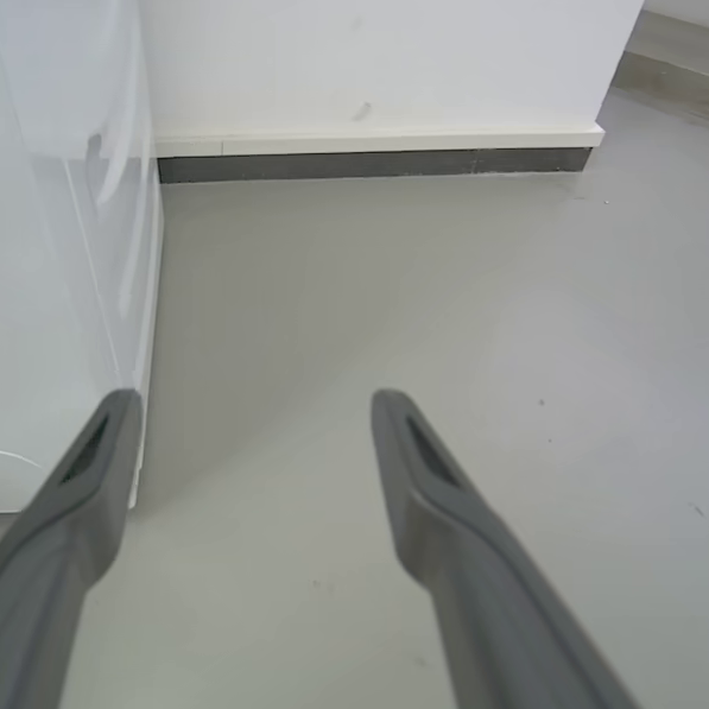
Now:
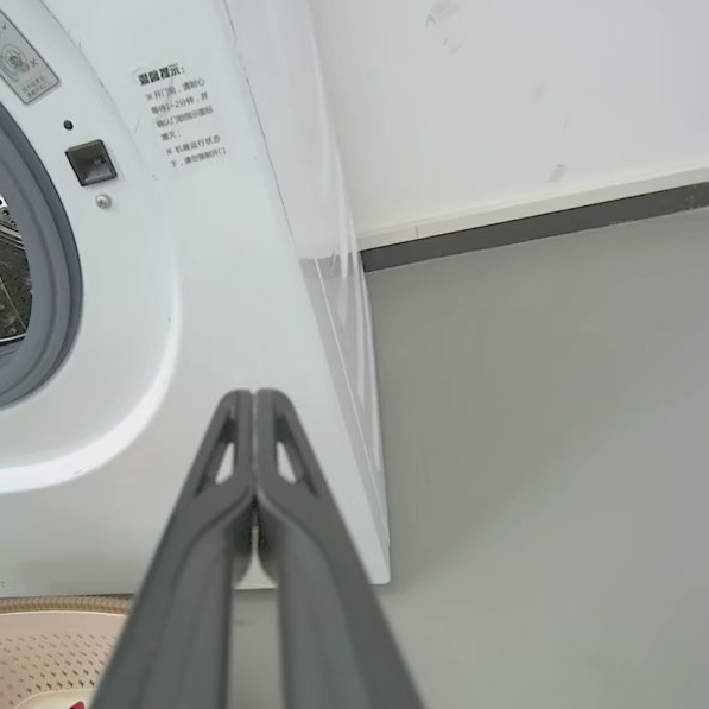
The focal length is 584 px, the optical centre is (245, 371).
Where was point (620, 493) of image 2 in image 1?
[368, 430]
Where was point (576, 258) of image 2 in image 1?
[367, 202]
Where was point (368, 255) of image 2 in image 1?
[168, 165]
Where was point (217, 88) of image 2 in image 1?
out of view
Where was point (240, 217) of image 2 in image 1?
out of view
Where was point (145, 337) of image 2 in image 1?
out of view
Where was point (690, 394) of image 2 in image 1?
[441, 344]
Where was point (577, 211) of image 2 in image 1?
[375, 155]
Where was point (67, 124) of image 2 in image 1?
out of view
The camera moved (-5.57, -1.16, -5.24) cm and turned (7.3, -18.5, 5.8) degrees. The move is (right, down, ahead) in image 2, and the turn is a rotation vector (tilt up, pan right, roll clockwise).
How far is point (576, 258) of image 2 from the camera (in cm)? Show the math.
Same point in image 1: (367, 202)
Lens distortion: small
Without the rotation = (367, 202) rotated by (-7.3, 18.5, -5.8) degrees = (561, 242)
Shift in y = 242 - 258 = -16 px
Pixels from centre = 242 - 371 = -129 px
Depth = (focal length * move down - pixels from centre * move ahead) / shift = (584 * (-1.16) - (-129) * (-5.24)) / (-16) = (-677.44 - 675.96) / (-16) = -1353.4 / (-16) = 84.6 cm
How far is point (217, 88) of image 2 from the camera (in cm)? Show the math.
Same point in image 1: out of view, so can't triangulate
Estimated depth: about 26.7 cm
